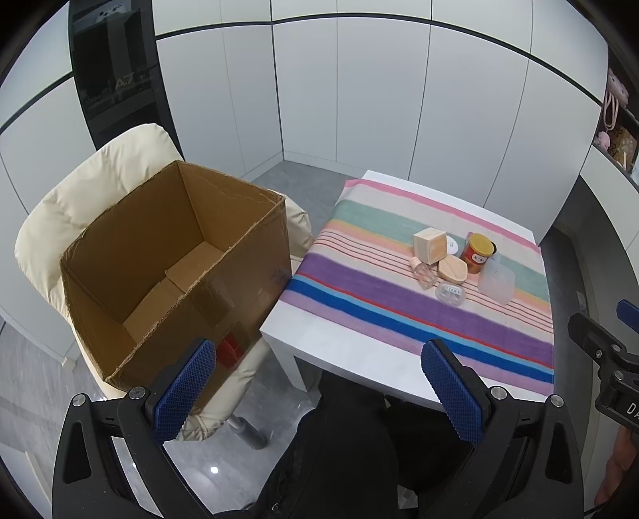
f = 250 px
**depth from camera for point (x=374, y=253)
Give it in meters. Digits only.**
0.464

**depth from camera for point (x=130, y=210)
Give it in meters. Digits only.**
0.337

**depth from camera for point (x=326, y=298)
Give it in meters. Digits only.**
0.402

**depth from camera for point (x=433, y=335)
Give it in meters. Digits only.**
0.354

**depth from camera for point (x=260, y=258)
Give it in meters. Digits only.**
0.304

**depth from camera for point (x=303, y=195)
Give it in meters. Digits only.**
1.380

